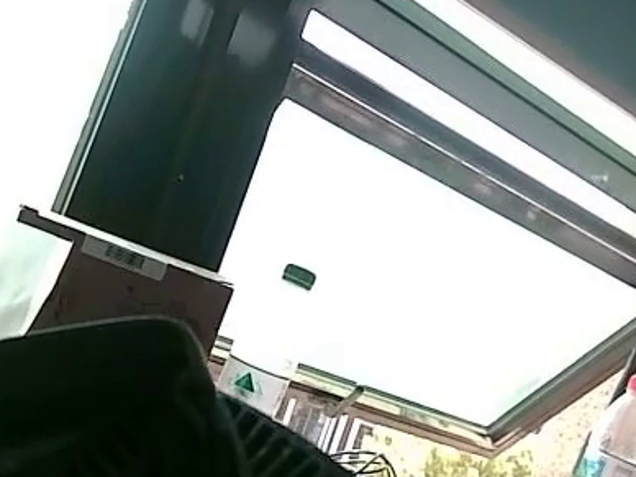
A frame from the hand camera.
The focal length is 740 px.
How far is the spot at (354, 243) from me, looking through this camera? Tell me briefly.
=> From where the picture was taken, the spot at (354, 243) is about 100.2 cm away.
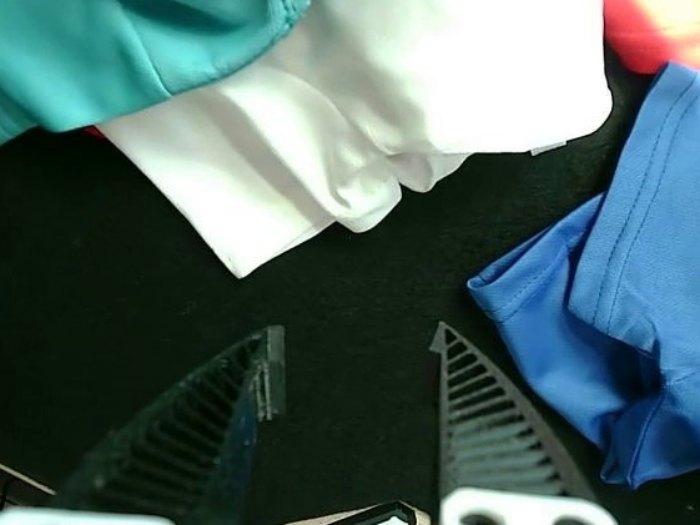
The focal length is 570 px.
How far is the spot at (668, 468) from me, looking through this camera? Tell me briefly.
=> From where the picture was taken, the spot at (668, 468) is about 25.5 cm away.
